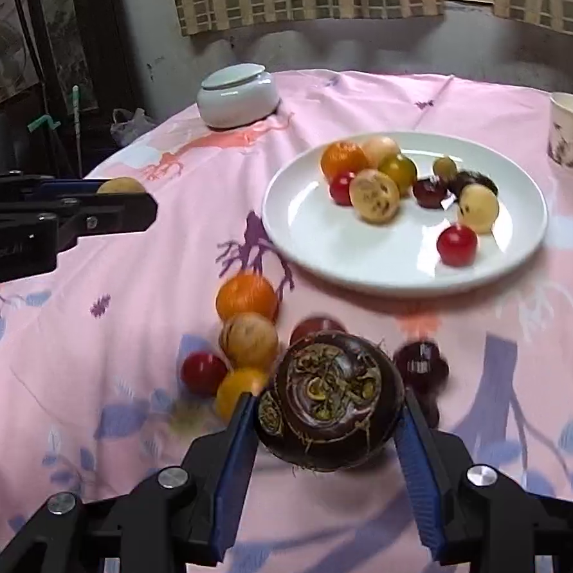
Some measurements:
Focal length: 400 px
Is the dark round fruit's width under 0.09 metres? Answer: yes
